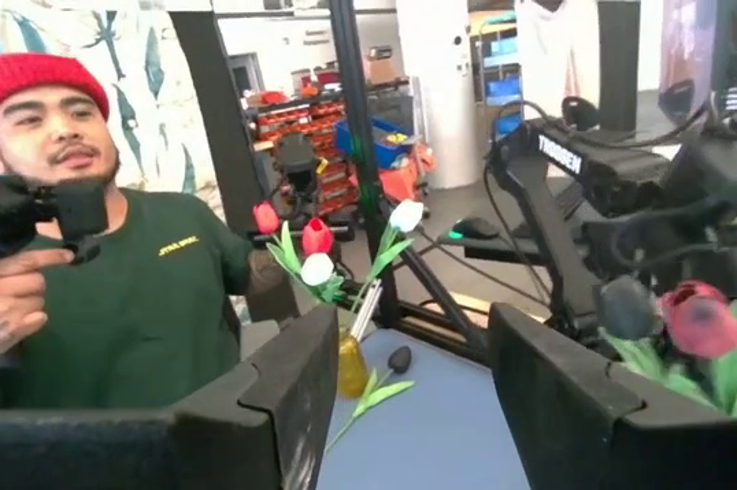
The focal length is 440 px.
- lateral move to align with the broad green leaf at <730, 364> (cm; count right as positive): 24.7
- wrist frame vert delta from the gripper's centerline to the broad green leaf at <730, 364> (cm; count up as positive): -13.3
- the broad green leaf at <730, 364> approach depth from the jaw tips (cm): 17.0
